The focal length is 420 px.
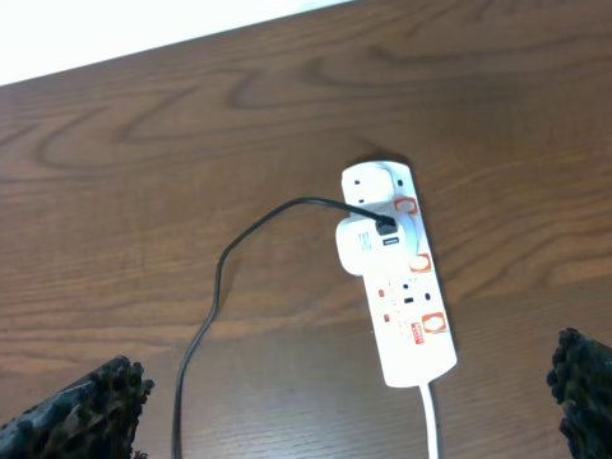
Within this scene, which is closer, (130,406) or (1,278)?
(130,406)

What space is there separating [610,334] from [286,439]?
309 millimetres

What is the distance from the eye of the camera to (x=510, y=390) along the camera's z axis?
0.357 m

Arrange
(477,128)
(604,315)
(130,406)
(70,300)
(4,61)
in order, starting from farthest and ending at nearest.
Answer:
(4,61) → (70,300) → (477,128) → (604,315) → (130,406)

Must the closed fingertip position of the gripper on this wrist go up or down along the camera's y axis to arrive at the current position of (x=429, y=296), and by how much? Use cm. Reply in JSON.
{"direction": "down", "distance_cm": 2.6}

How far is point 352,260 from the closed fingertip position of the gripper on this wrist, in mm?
261

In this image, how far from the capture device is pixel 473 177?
409mm

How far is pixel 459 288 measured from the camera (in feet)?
1.267

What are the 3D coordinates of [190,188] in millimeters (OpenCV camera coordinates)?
(-124, -45, 456)

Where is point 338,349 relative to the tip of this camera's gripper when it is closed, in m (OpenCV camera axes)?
(0.026, 0.080, 0.296)

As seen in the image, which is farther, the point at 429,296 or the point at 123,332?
the point at 123,332

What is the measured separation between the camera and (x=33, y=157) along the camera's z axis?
0.501m

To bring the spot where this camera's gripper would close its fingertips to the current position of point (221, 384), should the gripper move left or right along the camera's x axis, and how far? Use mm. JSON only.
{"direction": "left", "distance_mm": 87}

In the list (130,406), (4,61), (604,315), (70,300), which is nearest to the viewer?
(130,406)

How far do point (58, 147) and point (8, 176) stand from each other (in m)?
0.068

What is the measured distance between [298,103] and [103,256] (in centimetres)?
26.8

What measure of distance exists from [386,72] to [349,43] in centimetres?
5.6

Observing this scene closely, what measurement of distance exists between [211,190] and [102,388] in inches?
14.85

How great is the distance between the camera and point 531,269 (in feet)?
1.245

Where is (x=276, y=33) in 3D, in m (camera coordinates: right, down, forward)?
(-0.034, -0.227, 0.480)

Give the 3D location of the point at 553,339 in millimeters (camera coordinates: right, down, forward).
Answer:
(226, 100, 362)

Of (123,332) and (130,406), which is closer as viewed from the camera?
(130,406)

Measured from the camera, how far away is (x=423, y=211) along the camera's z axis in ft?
1.343

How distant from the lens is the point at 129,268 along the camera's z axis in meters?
0.449

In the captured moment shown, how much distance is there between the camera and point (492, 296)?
1.246 feet

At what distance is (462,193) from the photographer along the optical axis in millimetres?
408

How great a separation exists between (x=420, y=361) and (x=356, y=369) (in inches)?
2.50
